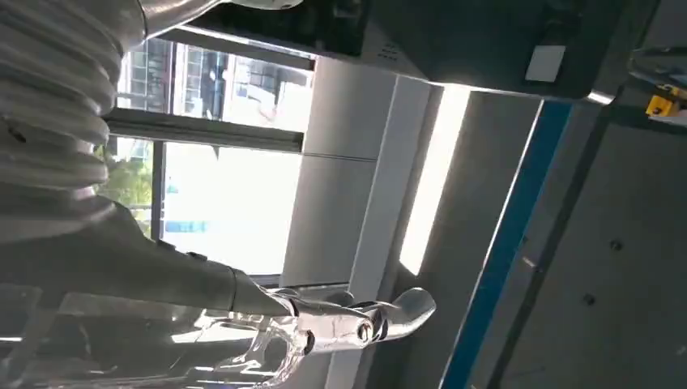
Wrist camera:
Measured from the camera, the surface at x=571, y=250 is 95.8 in away.
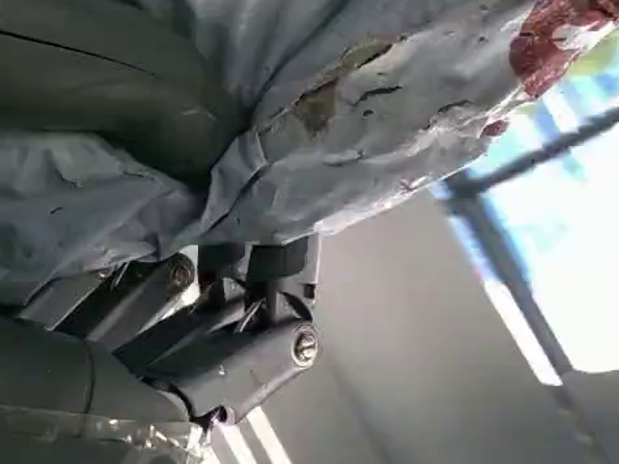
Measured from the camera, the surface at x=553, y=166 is 114.8 in away.
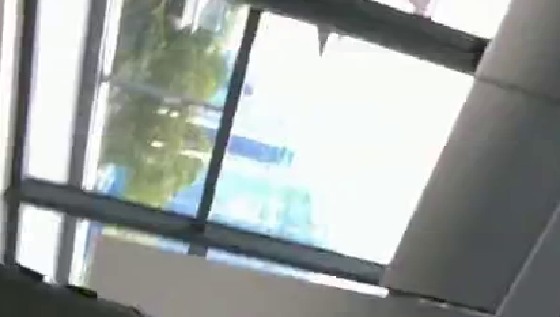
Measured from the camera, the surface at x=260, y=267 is 133.4 in away.
